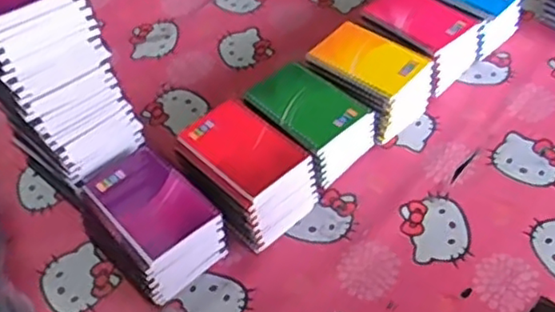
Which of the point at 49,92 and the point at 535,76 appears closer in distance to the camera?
the point at 49,92

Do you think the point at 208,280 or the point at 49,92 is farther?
the point at 208,280

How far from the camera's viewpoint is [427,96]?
0.812 m

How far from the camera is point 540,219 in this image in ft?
2.318

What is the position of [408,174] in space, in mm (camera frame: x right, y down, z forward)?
(158, 22, 763)

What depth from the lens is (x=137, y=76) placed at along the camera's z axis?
36.68 inches

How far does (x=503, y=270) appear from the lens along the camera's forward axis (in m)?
0.669

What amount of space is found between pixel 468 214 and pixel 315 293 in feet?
0.648

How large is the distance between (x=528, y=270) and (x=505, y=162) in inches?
5.94

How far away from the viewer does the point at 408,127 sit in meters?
0.818

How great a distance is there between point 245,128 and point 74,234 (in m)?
0.231

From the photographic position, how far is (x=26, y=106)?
62.1 centimetres

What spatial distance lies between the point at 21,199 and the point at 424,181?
48.2cm

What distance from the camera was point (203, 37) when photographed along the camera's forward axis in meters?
0.985

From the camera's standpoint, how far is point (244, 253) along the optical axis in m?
0.716

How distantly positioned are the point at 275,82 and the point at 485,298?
34.8 centimetres

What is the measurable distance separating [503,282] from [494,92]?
29.1 centimetres

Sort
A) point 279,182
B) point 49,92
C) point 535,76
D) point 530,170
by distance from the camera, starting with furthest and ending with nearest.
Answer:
1. point 535,76
2. point 530,170
3. point 279,182
4. point 49,92

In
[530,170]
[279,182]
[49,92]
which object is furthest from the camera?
[530,170]

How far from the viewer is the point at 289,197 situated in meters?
0.709

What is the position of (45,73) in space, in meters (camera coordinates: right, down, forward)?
(-0.211, -0.076, 0.606)

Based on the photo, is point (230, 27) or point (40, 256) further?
point (230, 27)

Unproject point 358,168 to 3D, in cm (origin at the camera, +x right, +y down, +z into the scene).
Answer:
(9.9, 1.5, 77.2)
